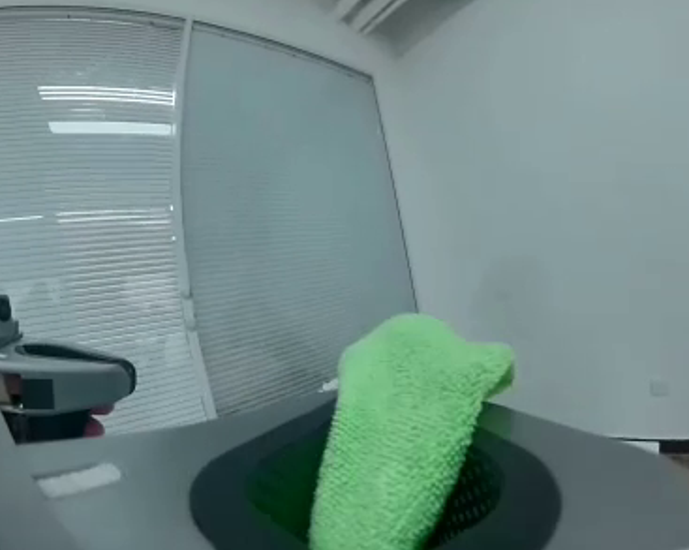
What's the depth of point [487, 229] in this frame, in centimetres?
Its depth is about 131.0 centimetres.
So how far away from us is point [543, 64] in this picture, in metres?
I'd estimate 0.930 metres.
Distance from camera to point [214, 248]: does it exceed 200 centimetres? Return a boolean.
False
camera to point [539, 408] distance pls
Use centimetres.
Close to 115.9 centimetres.
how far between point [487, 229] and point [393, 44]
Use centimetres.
Roughly 154.6 centimetres.
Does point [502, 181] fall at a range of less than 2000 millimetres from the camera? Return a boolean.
True
